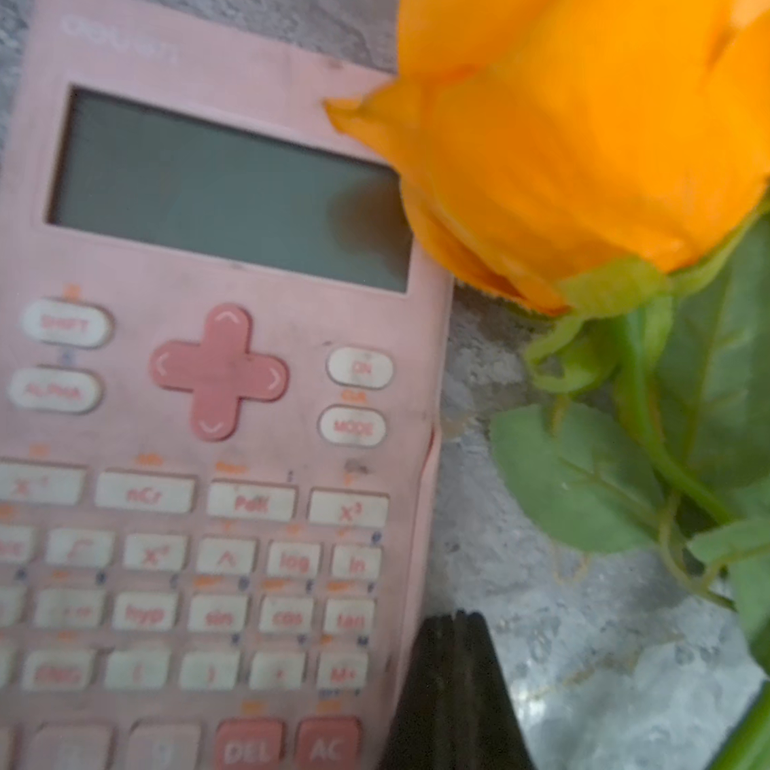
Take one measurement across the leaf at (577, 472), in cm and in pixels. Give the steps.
Actual size ~ 3.1 cm
Edge pixels: (566, 408), (591, 552)
Apparent size = sqrt((591 - 566)**2 + (552 - 408)**2) = 146 px
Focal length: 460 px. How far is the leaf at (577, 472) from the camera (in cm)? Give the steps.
Depth = focal length * actual size / apparent size = 460 * 3.1 / 146 = 9.8 cm
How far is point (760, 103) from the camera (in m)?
0.06
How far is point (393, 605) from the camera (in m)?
0.08
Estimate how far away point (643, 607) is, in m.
0.11
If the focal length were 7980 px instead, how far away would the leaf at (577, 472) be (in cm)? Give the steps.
Depth = focal length * actual size / apparent size = 7980 * 3.1 / 146 = 169.4 cm
